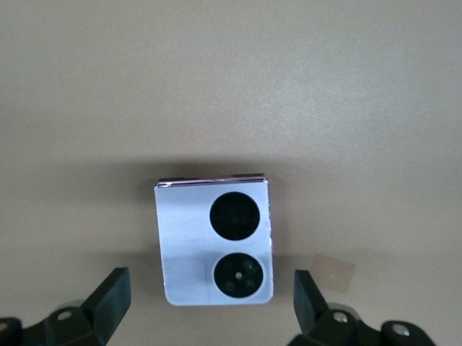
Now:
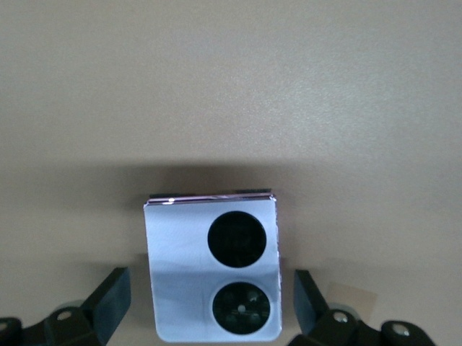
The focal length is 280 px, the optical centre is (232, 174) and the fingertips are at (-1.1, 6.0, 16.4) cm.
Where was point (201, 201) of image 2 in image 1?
[204, 183]
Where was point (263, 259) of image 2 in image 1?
[257, 233]
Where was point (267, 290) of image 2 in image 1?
[261, 260]
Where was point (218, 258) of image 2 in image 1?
[218, 232]
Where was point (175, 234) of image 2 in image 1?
[182, 212]
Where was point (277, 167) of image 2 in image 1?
[269, 155]
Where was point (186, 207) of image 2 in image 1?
[191, 189]
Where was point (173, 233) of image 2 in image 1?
[180, 211]
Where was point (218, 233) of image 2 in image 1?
[218, 211]
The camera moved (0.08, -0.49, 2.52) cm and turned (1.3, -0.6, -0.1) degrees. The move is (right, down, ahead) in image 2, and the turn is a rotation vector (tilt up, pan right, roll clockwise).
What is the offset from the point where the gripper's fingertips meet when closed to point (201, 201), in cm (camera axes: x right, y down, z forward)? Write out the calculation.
Same point in image 1: (204, 183)
Lens distortion: small
Corrected for the turn = (204, 183) rotated by (-1.3, 0.6, 0.1) degrees = (207, 189)
Shift in y = 189 - 201 = -12 px
Pixels from centre = 189 - 174 = 15 px
Depth = (focal length × move down - pixels from centre × move ahead) / shift = (280 × (-0.49) - 15 × 2.52) / (-12) = (-137.2 - 37.8) / (-12) = -175 / (-12) = 14.6 cm
Right of the camera = (x - centre x) × depth / focal length = (201 - 232) × 14.6 / 280 = -1.6 cm
Down from the camera = (y - centre y) × depth / focal length = (201 - 174) × 14.6 / 280 = 1.4 cm
From the fingertips = (right, down, depth) - fingertips = (-1.6, 1.4, 14.6) - (-1.1, 6.0, 16.4) = (-0.5, -4.6, -1.8) cm
Would closing now pinch that exact spot? no
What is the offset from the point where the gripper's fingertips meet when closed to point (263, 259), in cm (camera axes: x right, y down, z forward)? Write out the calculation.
Same point in image 1: (257, 233)
Lens distortion: small
Corrected for the turn = (257, 233) rotated by (-1.3, 0.6, 0.1) degrees = (260, 240)
Shift in y = 240 - 259 = -19 px
Pixels from centre = 240 - 174 = 66 px
Depth = (focal length × move down - pixels from centre × move ahead) / shift = (280 × (-0.49) - 66 × 2.52) / (-19) = (-137.2 - 166.32) / (-19) = -303.52 / (-19) = 16.0 cm
Right of the camera = (x - centre x) × depth / focal length = (263 - 232) × 16.0 / 280 = 1.8 cm
Down from the camera = (y - centre y) × depth / focal length = (259 - 174) × 16.0 / 280 = 4.9 cm
From the fingertips = (right, down, depth) - fingertips = (1.8, 4.9, 16.0) - (-1.1, 6.0, 16.4) = (2.9, -1.1, -0.4) cm
Would closing now pinch that exact spot? maybe
